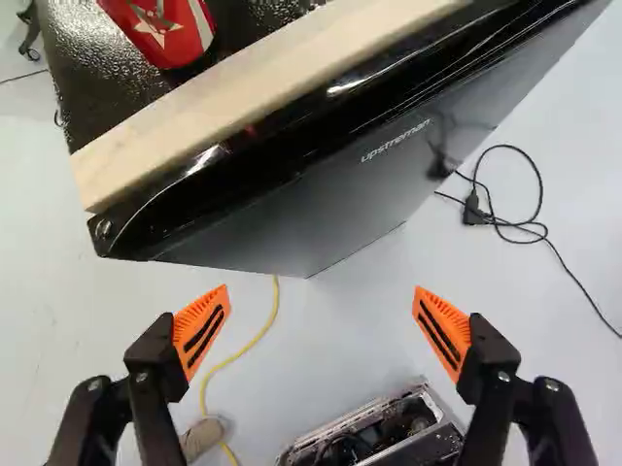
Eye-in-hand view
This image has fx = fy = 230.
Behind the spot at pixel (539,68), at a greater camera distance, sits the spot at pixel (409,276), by 0.649 m.
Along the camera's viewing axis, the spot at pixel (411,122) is 0.206 m out.
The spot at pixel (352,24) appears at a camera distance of 0.162 m.
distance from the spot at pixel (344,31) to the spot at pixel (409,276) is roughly 0.847 m
